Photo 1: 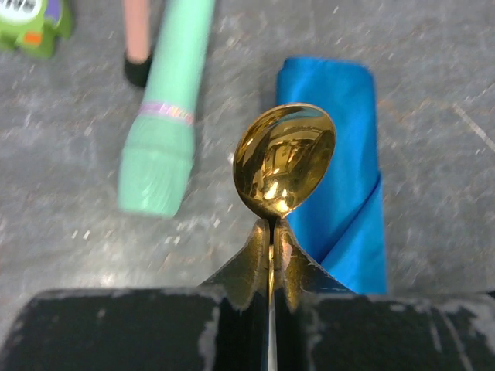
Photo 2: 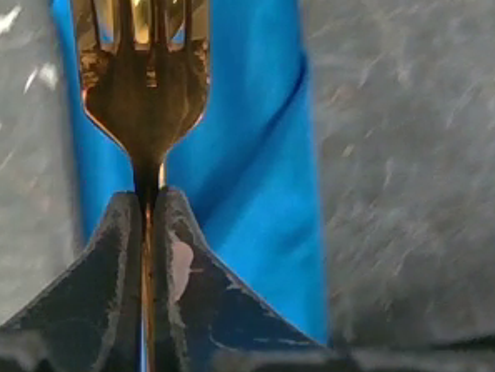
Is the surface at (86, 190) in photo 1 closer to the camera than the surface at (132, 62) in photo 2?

No.

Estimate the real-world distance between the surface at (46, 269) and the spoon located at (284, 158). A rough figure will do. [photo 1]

20 cm.

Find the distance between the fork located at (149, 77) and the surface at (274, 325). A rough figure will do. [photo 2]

7 cm.

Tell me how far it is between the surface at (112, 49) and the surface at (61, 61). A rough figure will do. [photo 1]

4 cm.

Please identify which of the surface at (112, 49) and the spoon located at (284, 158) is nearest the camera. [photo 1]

The spoon located at (284, 158).

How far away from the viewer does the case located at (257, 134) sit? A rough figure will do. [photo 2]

26 cm.

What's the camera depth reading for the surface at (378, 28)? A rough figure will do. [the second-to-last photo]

29 cm.

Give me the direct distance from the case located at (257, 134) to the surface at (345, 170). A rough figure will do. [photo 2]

5 cm.

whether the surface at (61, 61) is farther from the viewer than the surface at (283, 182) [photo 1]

Yes.

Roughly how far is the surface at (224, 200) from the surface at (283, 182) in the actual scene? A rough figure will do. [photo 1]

13 cm.

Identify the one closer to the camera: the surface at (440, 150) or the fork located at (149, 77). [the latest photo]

The fork located at (149, 77).

